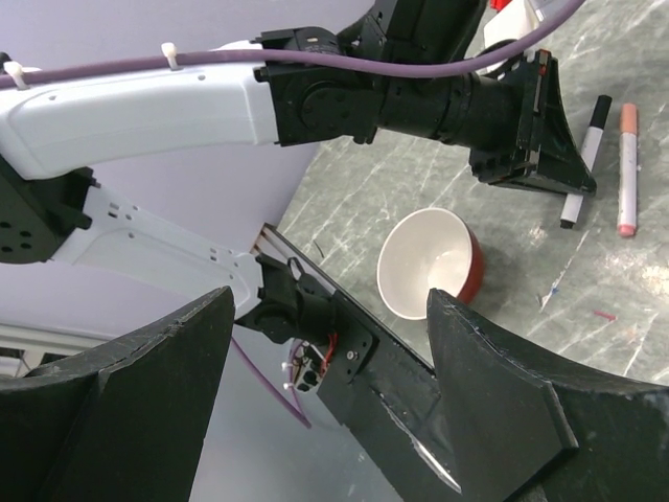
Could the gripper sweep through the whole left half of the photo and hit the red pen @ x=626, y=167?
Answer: No.
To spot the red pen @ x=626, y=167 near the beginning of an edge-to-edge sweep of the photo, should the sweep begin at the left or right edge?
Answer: Right.
